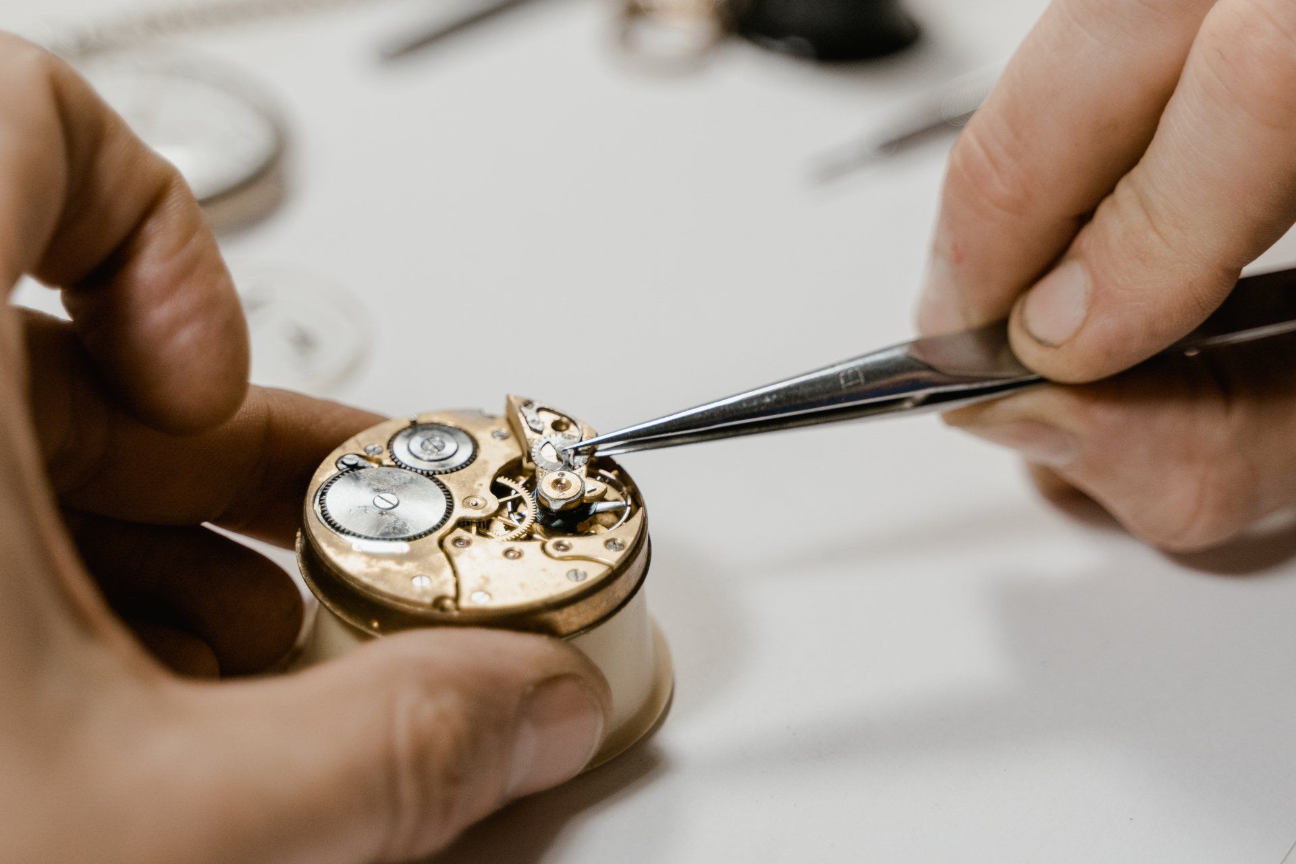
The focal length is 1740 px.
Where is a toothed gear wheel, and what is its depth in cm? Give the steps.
Location: (384, 504)
Edges: (319, 501), (450, 507)
Apparent size = √((450 - 319)² + (507 - 501)²) = 131 px
Real size ≈ 1.5 cm
Depth = focal length · real size / apparent size = 1740 · 1.5 / 131 = 19.9 cm
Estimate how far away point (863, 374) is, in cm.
22.4
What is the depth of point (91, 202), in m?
0.191
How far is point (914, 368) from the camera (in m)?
0.227
